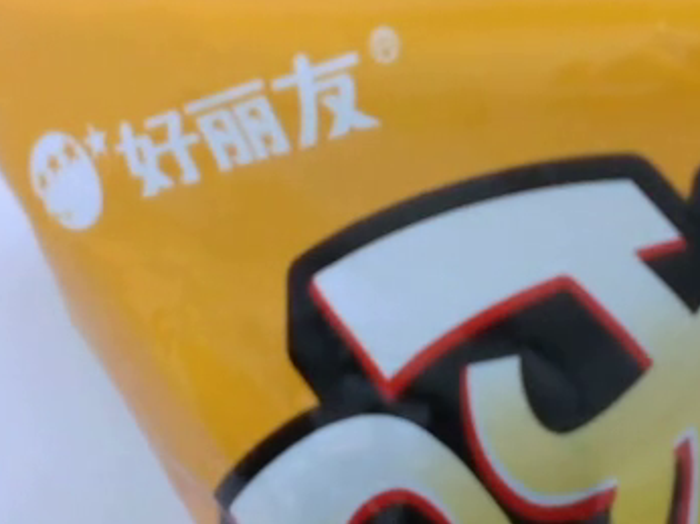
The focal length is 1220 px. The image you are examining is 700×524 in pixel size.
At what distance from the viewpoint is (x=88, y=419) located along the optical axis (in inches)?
12.23

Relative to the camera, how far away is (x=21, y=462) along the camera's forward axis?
1.031 ft

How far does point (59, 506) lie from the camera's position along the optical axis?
32.3cm

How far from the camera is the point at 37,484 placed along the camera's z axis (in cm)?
31.9

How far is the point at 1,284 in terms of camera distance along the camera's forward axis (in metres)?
0.29

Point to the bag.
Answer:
(448, 205)

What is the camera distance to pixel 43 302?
0.965 feet

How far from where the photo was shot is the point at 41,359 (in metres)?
0.30
